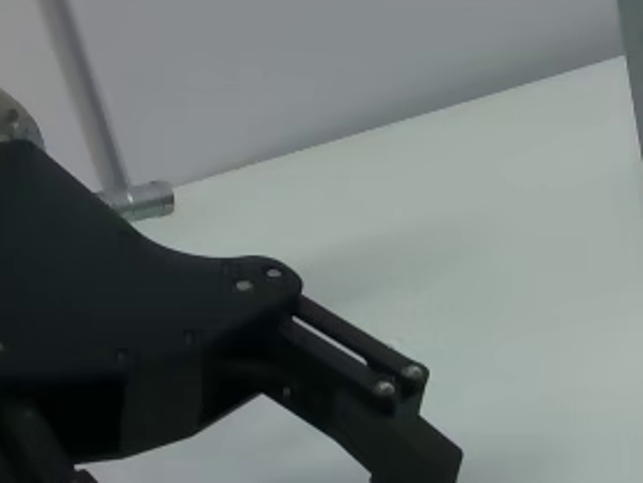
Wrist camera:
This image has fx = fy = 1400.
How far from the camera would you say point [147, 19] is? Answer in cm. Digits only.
74.1

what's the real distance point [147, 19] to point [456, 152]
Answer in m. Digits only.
0.176

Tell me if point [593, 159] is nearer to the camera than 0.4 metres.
no

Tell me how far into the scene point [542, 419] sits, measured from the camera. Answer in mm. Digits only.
459

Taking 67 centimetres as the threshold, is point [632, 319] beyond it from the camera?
no

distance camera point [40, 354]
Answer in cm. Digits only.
27.9

